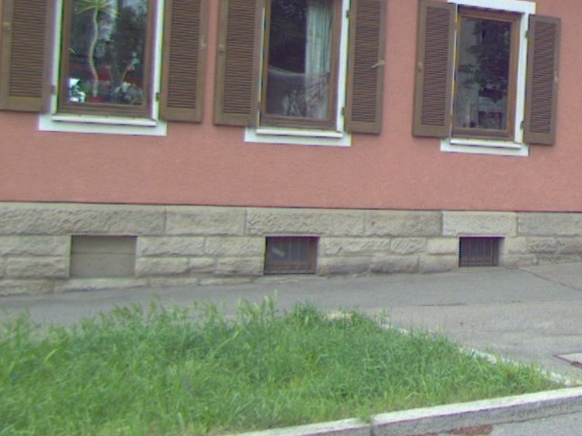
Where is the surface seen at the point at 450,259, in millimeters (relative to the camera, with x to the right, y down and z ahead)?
(1843, 477, 10222)

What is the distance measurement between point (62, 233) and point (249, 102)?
85.3 inches

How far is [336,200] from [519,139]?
2428 millimetres

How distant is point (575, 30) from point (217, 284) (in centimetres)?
526

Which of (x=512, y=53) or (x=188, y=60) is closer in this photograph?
(x=188, y=60)

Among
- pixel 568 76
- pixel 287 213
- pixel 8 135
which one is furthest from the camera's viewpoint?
pixel 568 76

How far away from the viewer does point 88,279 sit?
30.4 feet

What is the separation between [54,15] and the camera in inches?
366

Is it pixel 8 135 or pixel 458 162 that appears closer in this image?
pixel 8 135

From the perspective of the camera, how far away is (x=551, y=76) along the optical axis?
1042cm

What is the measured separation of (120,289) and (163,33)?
8.10 feet

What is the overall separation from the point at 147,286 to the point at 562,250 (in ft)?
16.0

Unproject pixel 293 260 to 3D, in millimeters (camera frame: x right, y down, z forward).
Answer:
(59, 452, 10046)

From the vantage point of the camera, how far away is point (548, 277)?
906 cm

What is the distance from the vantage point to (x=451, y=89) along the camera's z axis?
10970 millimetres

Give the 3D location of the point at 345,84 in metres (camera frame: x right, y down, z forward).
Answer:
(0.60, -1.42, 9.81)

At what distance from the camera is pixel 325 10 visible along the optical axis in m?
9.76

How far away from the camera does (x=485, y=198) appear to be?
408 inches

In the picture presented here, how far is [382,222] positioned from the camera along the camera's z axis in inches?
393

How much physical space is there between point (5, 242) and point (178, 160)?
5.59ft

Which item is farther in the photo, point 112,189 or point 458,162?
point 458,162

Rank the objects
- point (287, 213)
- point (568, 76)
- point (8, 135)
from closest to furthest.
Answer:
1. point (8, 135)
2. point (287, 213)
3. point (568, 76)

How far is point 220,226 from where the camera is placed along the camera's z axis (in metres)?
9.62
